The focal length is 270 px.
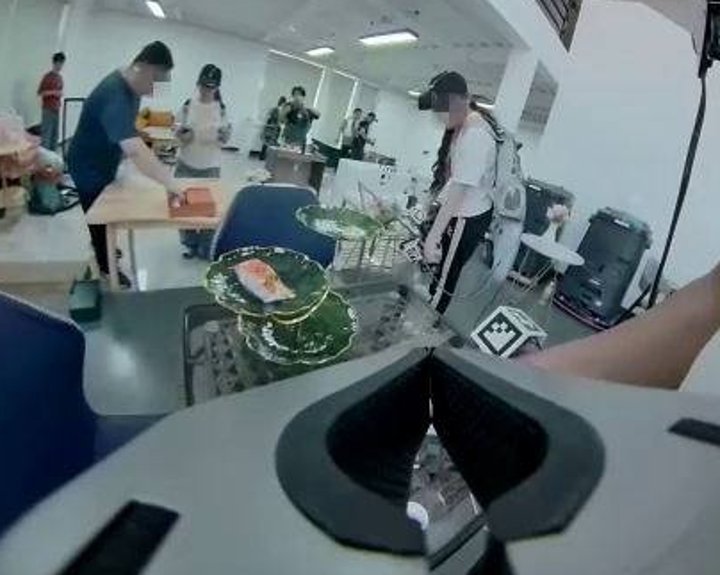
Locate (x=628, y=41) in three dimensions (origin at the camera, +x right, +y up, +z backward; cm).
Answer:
(289.3, 259.4, -119.1)

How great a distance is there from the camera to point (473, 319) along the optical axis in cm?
195.0

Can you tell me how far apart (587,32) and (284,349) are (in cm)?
426.2

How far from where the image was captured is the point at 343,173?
14.856 ft

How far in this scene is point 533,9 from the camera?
4.210ft

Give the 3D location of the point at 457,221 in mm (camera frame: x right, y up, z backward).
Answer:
(494, 329, -1288)

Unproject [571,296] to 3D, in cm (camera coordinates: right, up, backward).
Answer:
(195.0, -18.7, -209.2)

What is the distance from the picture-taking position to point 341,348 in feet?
1.842

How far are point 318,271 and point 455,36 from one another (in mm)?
3841

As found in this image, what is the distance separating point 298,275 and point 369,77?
18.054 feet

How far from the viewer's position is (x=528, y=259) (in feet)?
8.093

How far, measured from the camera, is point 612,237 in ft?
5.420

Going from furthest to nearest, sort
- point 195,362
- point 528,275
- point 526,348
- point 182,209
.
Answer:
point 528,275, point 182,209, point 195,362, point 526,348

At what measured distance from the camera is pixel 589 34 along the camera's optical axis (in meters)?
1.511

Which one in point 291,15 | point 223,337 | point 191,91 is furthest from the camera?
point 191,91

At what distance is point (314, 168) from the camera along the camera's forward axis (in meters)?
3.877

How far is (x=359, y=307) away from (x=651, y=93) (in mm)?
3588

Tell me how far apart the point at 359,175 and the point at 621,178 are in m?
4.061

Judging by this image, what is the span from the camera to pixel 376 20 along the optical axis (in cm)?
255.0

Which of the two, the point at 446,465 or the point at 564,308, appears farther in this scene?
the point at 564,308

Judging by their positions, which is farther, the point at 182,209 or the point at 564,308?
the point at 564,308

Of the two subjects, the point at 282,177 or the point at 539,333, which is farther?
the point at 282,177

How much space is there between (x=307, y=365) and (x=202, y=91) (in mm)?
2108
